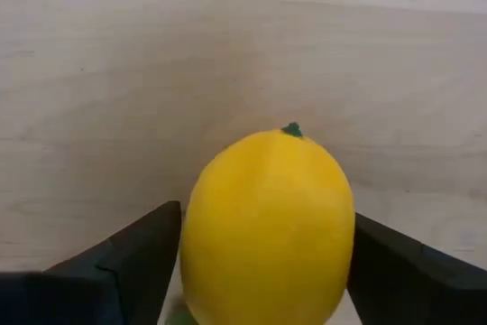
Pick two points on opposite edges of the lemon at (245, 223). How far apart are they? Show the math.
Real span ≈ 5.0 cm
Edges: (182, 223), (354, 223)
Apparent span = 354 - 182 = 172 px
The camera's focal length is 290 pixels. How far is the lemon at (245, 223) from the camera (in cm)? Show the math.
Distance from the camera = focal length × real span / apparent span = 290 × 5.0 / 172 = 8.4 cm
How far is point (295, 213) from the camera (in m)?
0.078
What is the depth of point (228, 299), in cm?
8.1
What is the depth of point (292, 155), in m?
0.083
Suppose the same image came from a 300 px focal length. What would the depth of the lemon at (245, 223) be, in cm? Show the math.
Distance from the camera = focal length × real span / apparent span = 300 × 5.0 / 172 = 8.7 cm
